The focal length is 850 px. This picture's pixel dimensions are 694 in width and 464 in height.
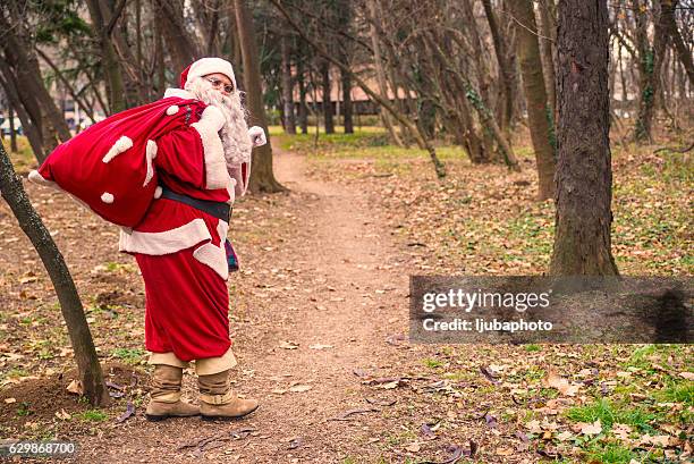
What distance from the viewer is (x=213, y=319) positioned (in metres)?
5.24

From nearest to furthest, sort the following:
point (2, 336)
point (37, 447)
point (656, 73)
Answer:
point (37, 447) < point (2, 336) < point (656, 73)

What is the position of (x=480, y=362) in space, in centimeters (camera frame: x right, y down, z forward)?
(100, 97, 638)

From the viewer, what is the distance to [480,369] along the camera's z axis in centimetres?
615

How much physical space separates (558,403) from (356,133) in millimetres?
40208

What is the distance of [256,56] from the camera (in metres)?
16.7

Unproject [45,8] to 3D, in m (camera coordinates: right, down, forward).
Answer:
(-6.31, -4.68, 17.89)

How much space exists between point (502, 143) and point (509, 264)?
34.6 ft

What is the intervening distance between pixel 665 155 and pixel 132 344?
44.7 feet

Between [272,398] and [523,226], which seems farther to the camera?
[523,226]

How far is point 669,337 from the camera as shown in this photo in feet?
21.6

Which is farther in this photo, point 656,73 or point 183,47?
point 656,73

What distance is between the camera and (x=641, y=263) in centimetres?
931

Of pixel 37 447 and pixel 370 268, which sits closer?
pixel 37 447

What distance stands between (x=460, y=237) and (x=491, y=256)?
1808mm

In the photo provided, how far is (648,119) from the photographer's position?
21.7 meters

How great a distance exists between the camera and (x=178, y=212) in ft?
16.9

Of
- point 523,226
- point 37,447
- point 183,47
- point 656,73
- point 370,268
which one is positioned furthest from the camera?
point 656,73

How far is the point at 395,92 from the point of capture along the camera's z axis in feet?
101

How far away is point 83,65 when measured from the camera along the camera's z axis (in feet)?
81.7

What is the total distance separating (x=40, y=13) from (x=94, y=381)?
44.2 ft

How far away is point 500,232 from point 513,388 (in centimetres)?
685

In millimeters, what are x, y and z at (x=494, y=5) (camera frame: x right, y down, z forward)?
(4373, -6703, 25234)
